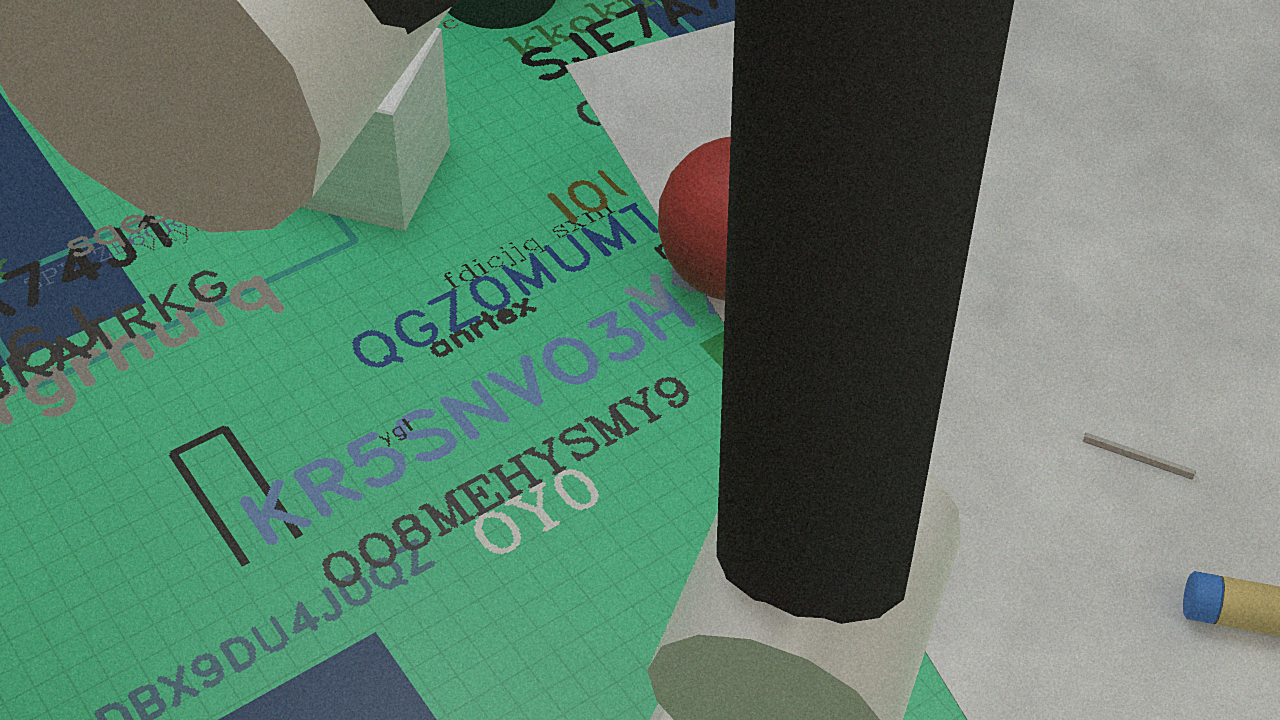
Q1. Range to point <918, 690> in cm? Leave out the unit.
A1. 62.5

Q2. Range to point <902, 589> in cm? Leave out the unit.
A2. 46.2

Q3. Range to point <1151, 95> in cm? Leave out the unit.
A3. 83.3

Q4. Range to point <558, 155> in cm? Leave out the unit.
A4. 79.6

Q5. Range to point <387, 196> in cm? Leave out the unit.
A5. 74.8

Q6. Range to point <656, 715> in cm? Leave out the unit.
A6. 57.9

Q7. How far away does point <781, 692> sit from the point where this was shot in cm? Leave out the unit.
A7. 45.9

